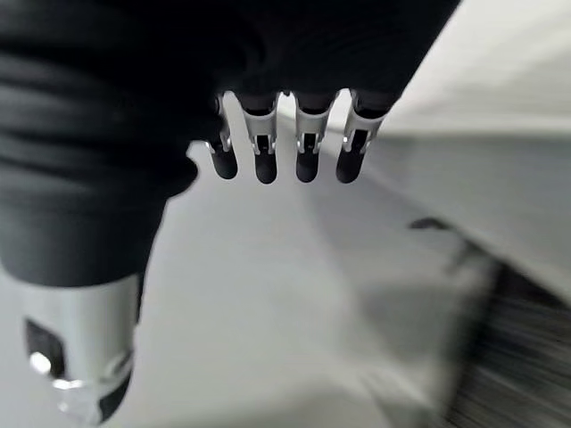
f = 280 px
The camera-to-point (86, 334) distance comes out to 0.071 meters.
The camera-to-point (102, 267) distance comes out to 0.067 meters.
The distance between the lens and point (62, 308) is 0.067 meters.
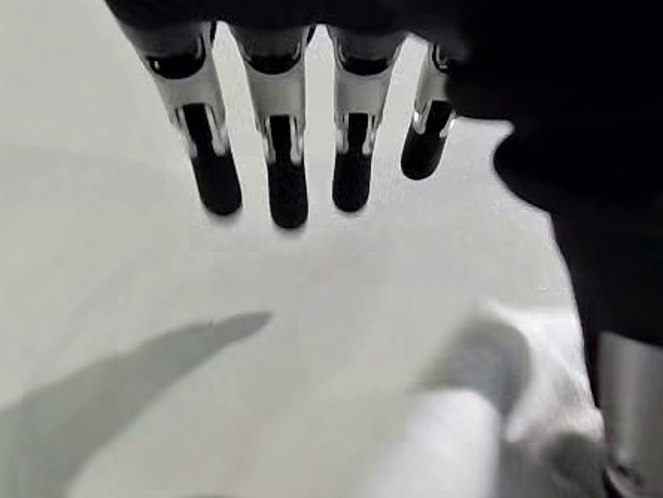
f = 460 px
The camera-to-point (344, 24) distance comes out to 0.080 meters.
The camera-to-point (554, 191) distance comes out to 0.069 meters.
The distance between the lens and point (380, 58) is 0.120 meters.
